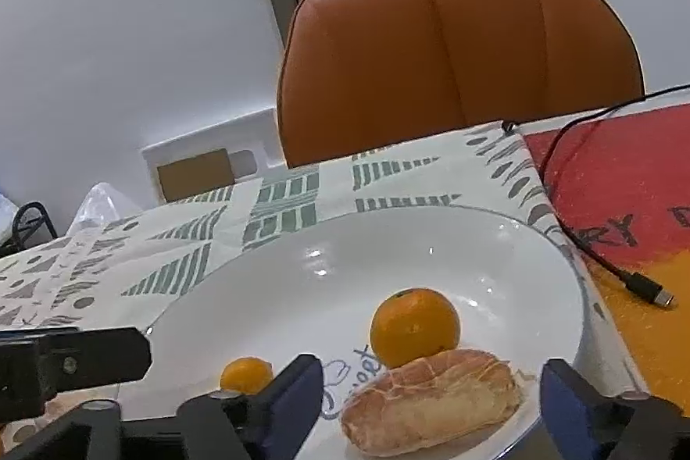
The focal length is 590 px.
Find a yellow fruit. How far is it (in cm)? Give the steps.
Position in the image: (413, 324)
Opposite edges: (370, 339), (455, 310)
Apparent span = √((455 − 370)² + (339 − 310)²) = 90 px
Real span ≈ 3.8 cm
Depth = focal length × real span ÷ apparent span = 590 × 3.8 ÷ 90 = 24.9 cm
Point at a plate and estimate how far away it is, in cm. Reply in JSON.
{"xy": [309, 292], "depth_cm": 30.9}
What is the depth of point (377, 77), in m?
0.732
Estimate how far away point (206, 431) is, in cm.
8.0
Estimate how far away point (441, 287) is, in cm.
29.0
